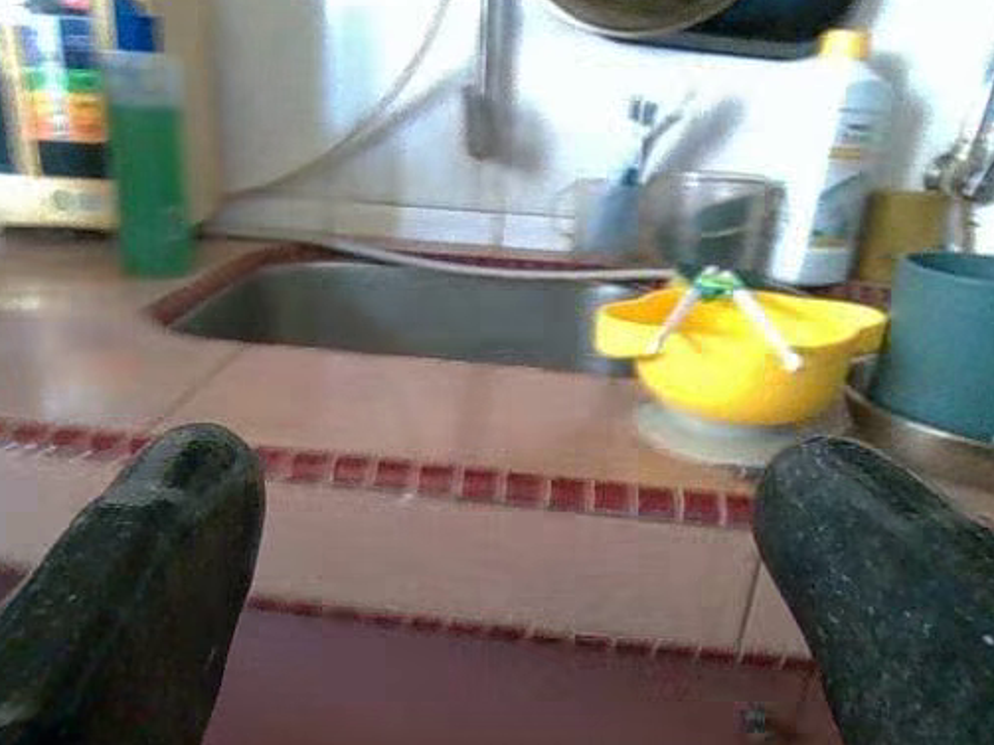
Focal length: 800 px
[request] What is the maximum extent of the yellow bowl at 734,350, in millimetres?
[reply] 118 millimetres
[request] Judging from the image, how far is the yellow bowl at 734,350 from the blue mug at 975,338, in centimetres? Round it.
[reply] 11 centimetres
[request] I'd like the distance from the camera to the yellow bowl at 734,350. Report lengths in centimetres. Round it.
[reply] 35 centimetres
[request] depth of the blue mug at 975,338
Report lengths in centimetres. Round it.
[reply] 35 centimetres
